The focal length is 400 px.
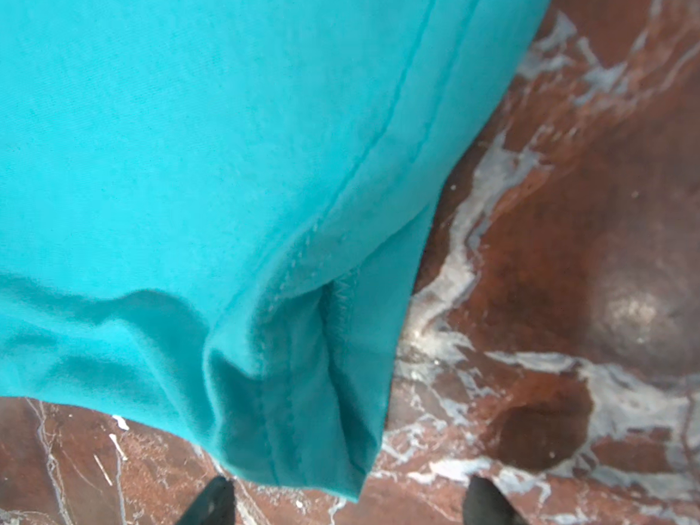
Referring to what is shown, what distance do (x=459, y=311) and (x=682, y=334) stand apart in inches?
1.67

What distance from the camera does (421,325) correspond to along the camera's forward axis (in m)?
0.098

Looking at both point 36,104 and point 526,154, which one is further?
point 36,104

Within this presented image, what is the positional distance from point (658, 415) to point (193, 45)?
0.409 feet

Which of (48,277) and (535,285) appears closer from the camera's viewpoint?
(535,285)

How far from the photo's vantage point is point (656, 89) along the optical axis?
6.8 cm

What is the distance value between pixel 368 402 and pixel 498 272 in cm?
4.6

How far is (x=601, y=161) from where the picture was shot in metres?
0.074

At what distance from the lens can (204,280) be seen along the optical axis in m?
0.109

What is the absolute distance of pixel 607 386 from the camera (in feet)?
0.288

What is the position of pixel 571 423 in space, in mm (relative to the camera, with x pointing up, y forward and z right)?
(-35, 93, 51)

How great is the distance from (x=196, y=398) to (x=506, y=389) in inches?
3.25

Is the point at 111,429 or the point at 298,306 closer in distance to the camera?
the point at 298,306

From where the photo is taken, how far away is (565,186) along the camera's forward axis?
0.254 feet

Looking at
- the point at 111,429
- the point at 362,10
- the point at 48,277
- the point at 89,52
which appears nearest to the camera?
the point at 362,10

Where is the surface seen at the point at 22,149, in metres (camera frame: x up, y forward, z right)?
(0.031, 0.116, -0.095)

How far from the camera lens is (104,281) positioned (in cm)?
12.2

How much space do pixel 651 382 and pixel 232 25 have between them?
11.1 cm

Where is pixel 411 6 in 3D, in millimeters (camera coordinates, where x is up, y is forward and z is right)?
(42, 72, 11)

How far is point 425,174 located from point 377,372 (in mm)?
49

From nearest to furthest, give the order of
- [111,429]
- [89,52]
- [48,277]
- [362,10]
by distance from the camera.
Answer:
[362,10], [89,52], [48,277], [111,429]

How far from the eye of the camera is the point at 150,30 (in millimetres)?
89

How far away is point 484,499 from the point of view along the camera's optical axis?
0.083 m
